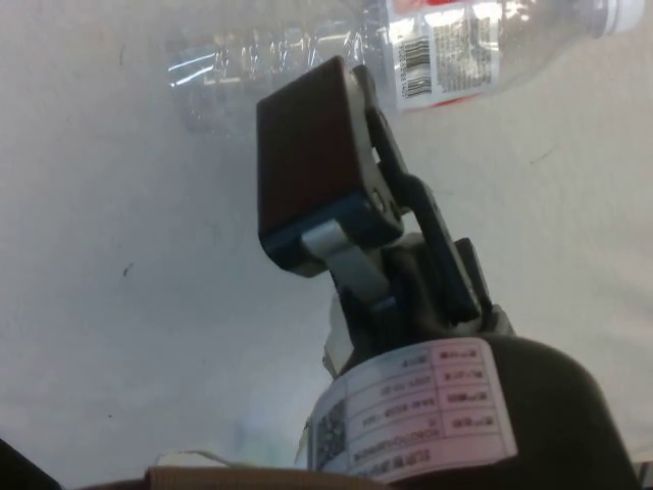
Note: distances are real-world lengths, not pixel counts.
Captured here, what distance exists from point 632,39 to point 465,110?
96mm

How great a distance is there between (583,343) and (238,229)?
12.83 inches

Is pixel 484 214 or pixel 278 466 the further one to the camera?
pixel 278 466

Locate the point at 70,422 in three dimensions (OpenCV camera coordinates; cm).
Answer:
(-24.8, 16.0, 60.3)

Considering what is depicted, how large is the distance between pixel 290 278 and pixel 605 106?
0.796 ft

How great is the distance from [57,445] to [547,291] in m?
0.496

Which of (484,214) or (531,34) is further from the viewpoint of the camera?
(484,214)

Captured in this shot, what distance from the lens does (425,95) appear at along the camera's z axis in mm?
295

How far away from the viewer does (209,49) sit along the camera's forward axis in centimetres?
33.7

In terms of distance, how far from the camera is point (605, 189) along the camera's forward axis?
424 millimetres

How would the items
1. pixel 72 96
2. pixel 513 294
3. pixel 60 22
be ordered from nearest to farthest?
1. pixel 60 22
2. pixel 72 96
3. pixel 513 294

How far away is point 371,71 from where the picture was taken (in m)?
0.286

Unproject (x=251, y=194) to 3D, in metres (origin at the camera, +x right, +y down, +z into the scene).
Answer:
(-0.051, -0.041, 0.411)

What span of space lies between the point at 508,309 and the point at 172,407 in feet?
1.062

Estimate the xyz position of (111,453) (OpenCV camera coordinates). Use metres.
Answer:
(-0.225, 0.205, 0.651)

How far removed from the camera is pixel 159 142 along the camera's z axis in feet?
1.242

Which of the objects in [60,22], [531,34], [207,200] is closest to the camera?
[531,34]

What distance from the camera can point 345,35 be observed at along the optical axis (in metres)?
0.281

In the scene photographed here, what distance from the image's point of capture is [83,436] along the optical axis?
24.51 inches

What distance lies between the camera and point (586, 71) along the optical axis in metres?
0.360

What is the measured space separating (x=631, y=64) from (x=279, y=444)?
1.563 ft

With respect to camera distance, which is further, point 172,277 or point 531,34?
point 172,277

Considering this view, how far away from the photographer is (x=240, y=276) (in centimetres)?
46.8
